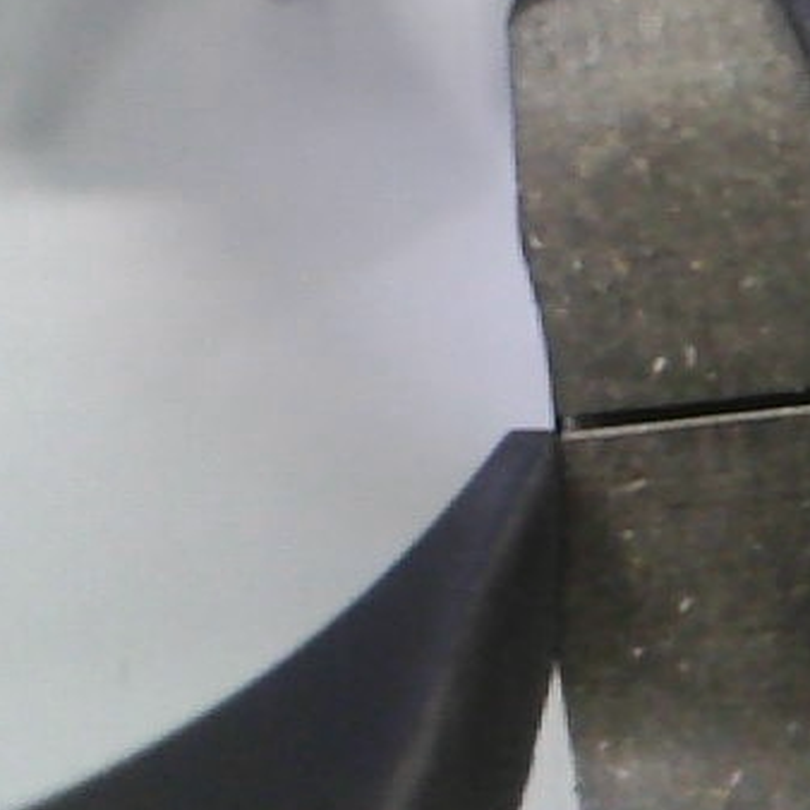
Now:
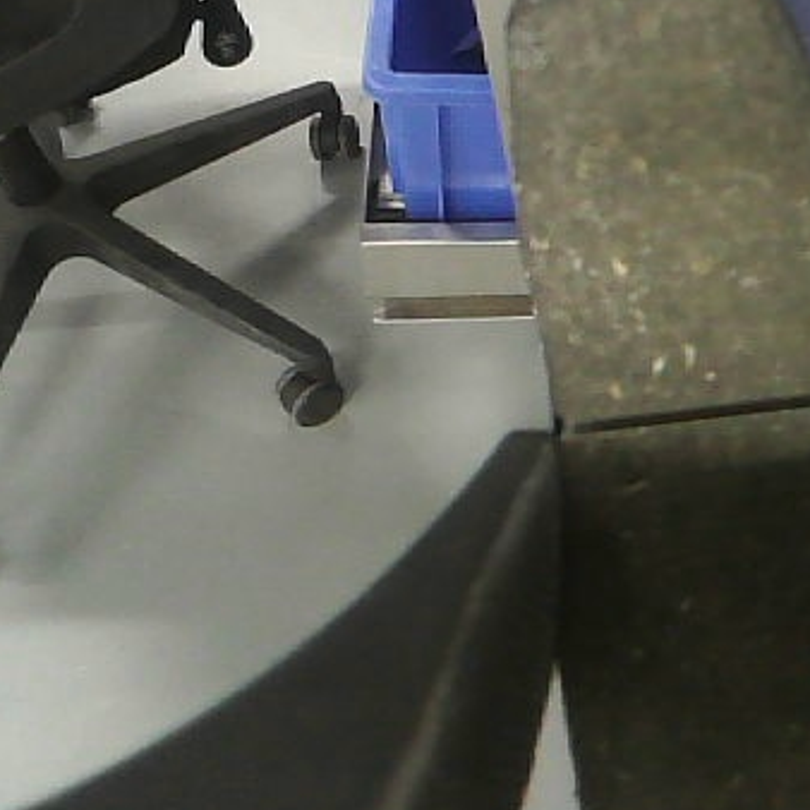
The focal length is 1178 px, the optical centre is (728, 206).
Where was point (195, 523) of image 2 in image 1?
[178, 99]
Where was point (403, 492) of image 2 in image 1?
[392, 72]
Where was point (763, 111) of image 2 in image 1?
moved
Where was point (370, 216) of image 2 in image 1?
out of view
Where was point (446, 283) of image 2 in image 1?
out of view
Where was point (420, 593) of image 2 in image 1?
on the gripper
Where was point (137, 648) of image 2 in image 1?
[140, 222]
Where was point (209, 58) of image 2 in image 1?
out of view
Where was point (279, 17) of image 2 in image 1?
out of view
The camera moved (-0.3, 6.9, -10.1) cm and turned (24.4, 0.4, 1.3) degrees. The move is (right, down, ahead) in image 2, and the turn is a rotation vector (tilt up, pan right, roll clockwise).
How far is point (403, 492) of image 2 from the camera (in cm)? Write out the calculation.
Match in image 1: (392, 72)
Lens distortion: small
Without the rotation = (392, 72) rotated by (-24.4, -0.4, -1.3) degrees = (370, 595)
Parallax in y = 595 - 492 = 103 px
Pixels from centre = 595 - 206 = 389 px
Depth = (focal length × move down - pixels from centre × move ahead) / parallax = (1178 × 6.9 - 389 × (-10.1)) / 103 = (8128.2 - (-3928.9)) / 103 = 12057.1 / 103 = 117.1 cm
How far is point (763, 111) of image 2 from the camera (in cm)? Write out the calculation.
Match in image 1: it moved, so can't triangulate
Depth by eye ≈ 12.5 cm
